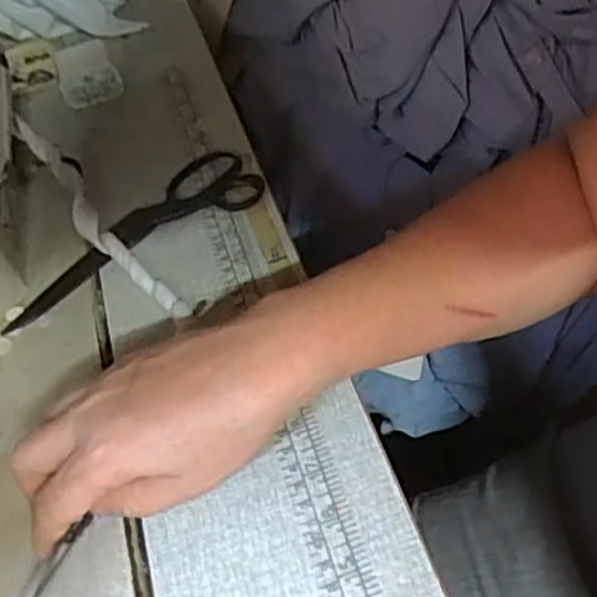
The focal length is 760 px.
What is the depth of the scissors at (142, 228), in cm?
46.7
